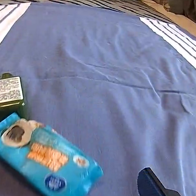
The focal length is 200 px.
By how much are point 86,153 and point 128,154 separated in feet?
0.137

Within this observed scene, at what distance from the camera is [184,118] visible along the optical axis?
261mm

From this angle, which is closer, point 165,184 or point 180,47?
point 165,184

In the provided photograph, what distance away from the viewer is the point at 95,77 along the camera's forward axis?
0.962 feet

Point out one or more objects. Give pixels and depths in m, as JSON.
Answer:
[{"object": "dark green bottle", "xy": [6, 97], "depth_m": 0.180}, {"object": "teal wipes pack", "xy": [42, 160], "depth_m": 0.133}]

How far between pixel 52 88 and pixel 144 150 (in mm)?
136

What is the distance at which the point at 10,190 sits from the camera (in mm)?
127

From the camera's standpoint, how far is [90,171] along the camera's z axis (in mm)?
136

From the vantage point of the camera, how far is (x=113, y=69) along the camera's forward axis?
334 mm

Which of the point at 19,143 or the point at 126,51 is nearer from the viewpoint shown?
the point at 19,143

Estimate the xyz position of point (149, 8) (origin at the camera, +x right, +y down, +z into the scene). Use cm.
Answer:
(34.5, -56.7, 114.1)

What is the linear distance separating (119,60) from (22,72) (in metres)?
0.188

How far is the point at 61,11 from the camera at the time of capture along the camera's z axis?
25.11 inches

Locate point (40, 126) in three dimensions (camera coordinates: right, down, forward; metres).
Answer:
(-0.047, 0.023, 0.156)

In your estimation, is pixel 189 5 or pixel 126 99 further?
pixel 189 5

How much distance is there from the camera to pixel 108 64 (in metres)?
0.350

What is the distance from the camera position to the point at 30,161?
132 mm
